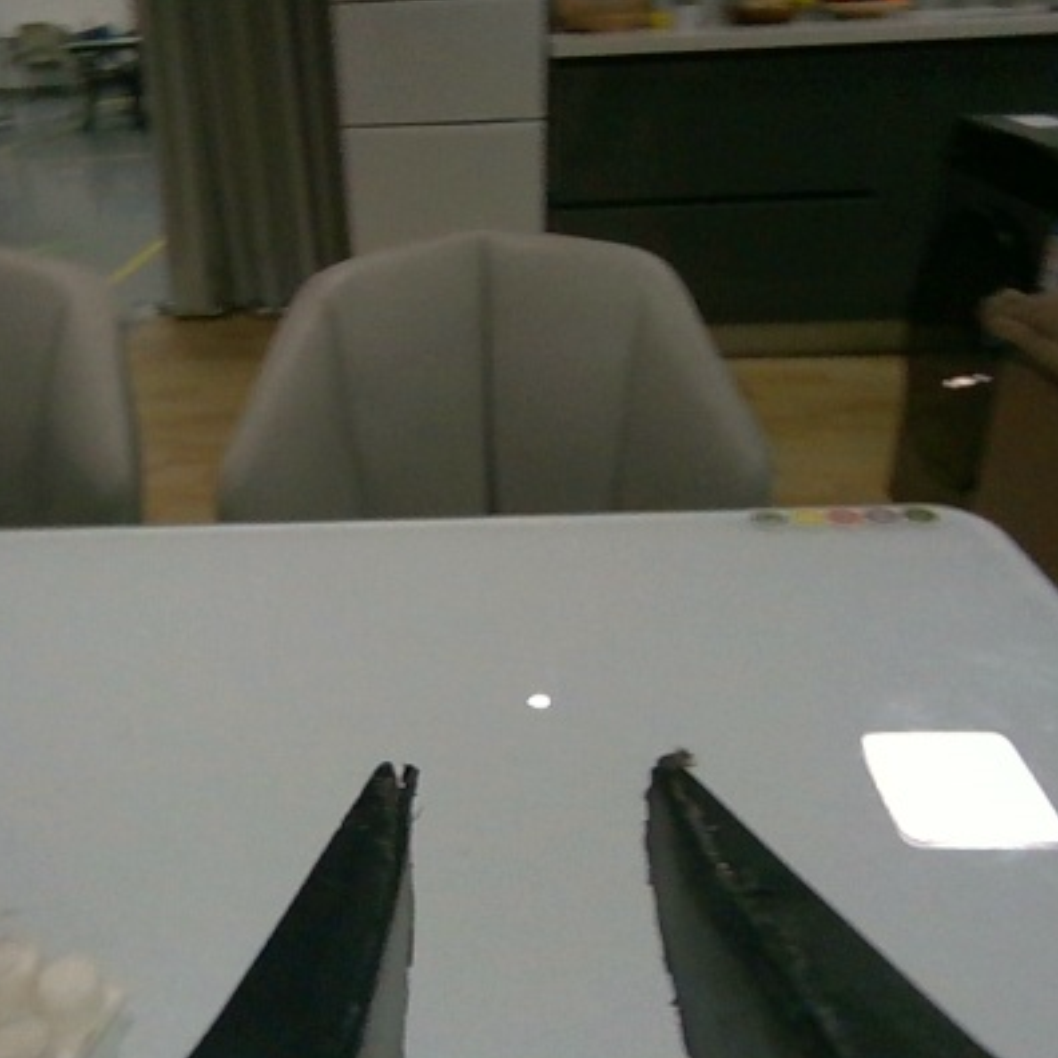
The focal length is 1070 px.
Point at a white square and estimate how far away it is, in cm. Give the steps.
Pixel: (957, 786)
Endpoints: (877, 790), (1040, 790)
Size in pixels = 1040 - 877 = 163 px
Physical size ≈ 8.3 cm
Depth = focal length × physical size / size in pixels = 1070 × 8.3 / 163 = 54.5 cm
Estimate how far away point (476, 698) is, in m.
0.647
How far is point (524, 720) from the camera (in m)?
0.626
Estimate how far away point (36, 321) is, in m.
0.980
